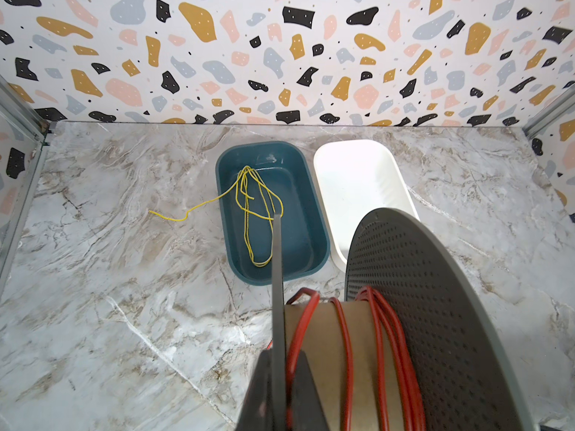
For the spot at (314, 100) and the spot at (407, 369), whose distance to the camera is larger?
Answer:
the spot at (314, 100)
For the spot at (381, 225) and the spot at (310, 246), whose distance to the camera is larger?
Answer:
the spot at (310, 246)
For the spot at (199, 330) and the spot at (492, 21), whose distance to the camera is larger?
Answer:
the spot at (492, 21)
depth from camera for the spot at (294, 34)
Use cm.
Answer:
44 centimetres
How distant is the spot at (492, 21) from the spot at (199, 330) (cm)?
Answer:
71 centimetres
